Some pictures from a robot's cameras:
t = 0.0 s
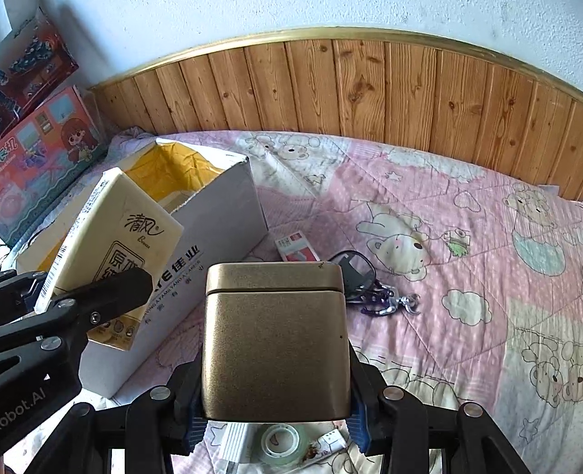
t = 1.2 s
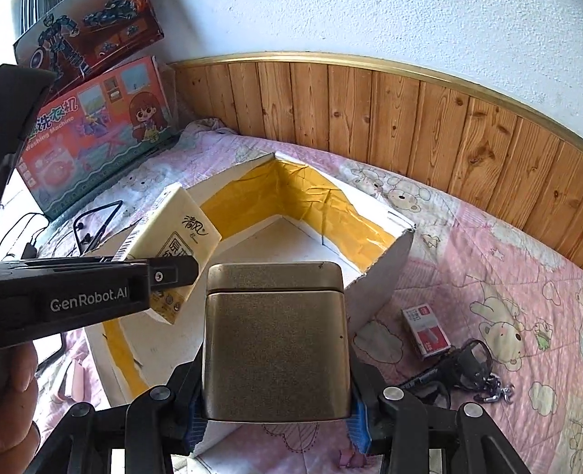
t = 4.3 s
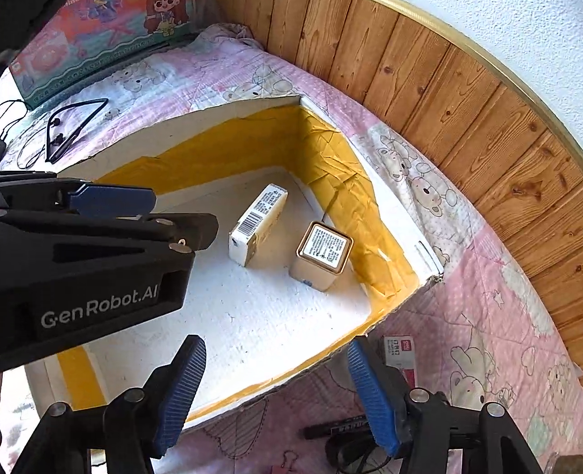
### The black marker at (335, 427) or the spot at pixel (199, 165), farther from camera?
the spot at pixel (199, 165)

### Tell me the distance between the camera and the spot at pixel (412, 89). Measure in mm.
390 mm

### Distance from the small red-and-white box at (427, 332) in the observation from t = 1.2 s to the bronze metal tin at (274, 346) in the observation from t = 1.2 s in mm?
264 mm

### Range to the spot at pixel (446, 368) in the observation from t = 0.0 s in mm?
223 mm

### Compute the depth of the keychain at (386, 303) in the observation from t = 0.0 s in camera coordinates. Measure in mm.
276 mm

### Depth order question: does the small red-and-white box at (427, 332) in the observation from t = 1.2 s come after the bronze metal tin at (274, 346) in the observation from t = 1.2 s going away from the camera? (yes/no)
yes

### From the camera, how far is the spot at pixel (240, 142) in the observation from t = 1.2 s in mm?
653 mm

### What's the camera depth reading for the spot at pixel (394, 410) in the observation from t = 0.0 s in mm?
63 mm

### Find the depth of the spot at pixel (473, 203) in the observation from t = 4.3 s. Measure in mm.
420 mm

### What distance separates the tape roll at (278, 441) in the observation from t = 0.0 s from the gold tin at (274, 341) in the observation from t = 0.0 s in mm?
193 mm

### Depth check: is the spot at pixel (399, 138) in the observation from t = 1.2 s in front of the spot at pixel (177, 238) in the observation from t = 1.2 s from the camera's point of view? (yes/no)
no

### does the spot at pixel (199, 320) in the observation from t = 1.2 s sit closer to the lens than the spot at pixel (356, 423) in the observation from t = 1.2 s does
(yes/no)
no

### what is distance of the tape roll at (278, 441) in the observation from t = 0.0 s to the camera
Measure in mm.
200 mm

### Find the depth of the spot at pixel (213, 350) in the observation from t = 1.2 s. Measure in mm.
76 mm

